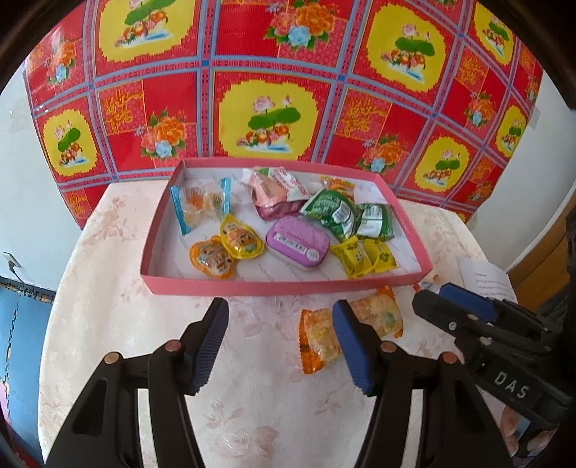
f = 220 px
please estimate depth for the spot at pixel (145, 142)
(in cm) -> 21.8cm
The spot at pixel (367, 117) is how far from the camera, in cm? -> 22.4cm
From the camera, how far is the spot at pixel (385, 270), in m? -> 0.205m
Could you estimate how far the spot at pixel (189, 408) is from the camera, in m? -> 0.117m
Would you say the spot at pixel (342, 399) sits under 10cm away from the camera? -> Nope
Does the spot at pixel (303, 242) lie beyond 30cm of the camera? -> Nope
